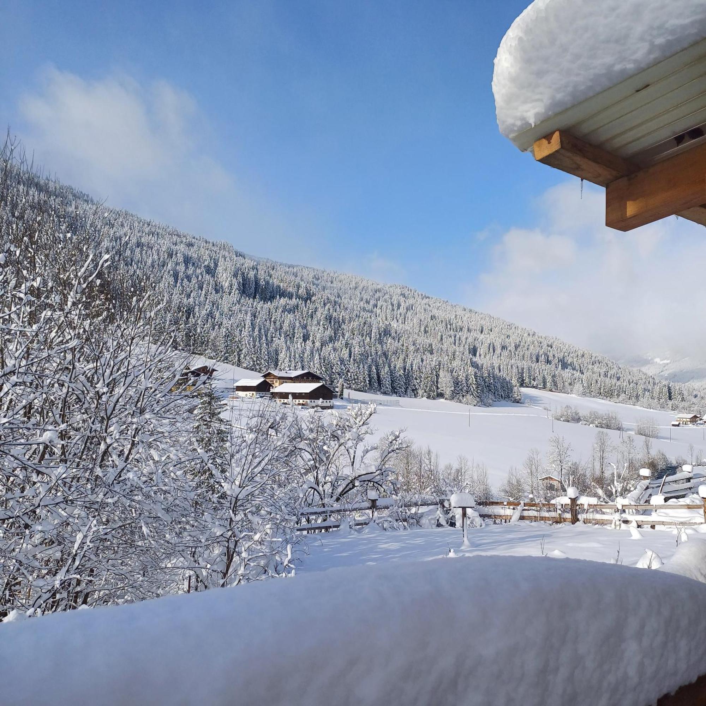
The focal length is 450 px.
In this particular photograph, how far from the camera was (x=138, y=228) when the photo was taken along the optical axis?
20562 mm

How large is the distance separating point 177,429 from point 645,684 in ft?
21.4

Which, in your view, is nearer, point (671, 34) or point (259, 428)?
point (671, 34)

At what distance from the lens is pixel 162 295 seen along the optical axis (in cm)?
822

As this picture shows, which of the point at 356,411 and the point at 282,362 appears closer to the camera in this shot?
the point at 356,411

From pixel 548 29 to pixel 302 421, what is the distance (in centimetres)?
1873

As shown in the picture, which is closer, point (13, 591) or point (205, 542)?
point (13, 591)

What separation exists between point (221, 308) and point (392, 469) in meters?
60.0

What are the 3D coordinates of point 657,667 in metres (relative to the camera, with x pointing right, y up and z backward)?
(0.84, -0.87, -1.24)

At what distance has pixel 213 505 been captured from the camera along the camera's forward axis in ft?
24.3

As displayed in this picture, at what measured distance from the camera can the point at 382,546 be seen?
9000mm

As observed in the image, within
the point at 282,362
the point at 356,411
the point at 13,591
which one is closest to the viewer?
the point at 13,591

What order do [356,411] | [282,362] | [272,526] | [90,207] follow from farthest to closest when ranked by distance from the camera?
[282,362]
[356,411]
[90,207]
[272,526]

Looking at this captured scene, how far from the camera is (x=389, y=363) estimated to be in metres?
75.3

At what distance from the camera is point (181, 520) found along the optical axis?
645 cm

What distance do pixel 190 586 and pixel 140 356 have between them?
11.0 ft

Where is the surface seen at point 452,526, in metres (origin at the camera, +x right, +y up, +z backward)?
(2.90, -5.09, -13.18)

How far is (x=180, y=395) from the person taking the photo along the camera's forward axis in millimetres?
6406

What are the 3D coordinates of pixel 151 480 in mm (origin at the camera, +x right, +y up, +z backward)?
(-2530, -1603, -5656)

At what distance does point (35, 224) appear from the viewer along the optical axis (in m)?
6.41

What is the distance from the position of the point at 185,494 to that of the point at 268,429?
3622mm

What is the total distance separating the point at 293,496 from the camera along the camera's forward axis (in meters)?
10.3

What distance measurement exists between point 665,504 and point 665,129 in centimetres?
1370
